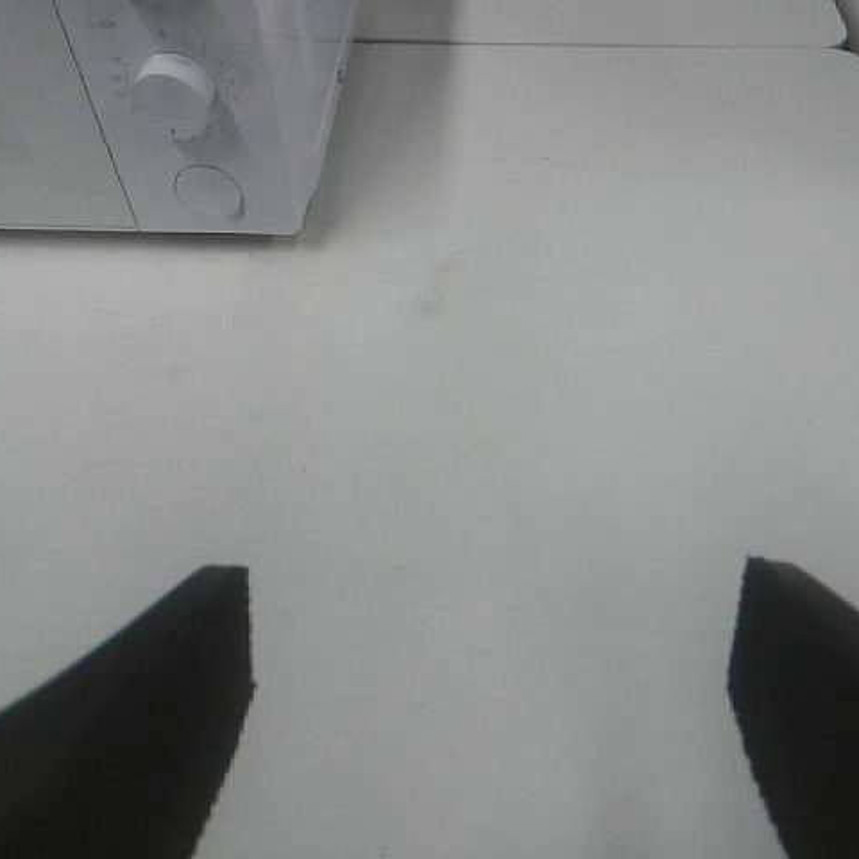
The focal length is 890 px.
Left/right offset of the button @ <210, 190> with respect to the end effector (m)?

Probably 0.147 meters to the left.

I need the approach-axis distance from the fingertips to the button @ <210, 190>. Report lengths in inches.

The button @ <210, 190>: 15.7 inches.

